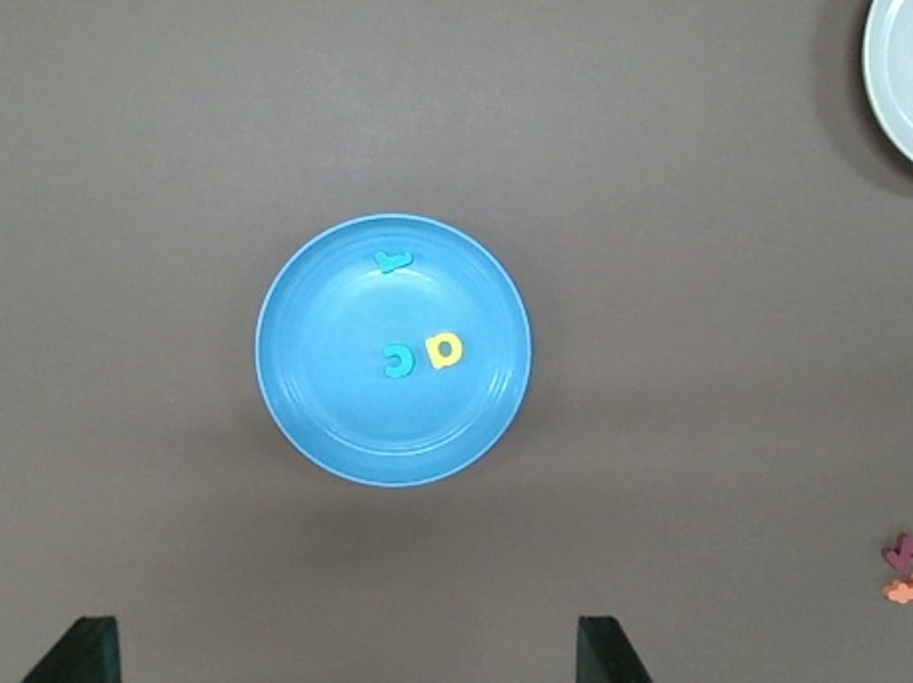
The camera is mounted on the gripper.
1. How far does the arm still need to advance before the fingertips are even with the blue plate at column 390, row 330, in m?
0.410 meters.
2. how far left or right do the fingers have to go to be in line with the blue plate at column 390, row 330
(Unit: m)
0.003 meters to the right.
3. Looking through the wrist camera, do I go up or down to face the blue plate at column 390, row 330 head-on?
Up.
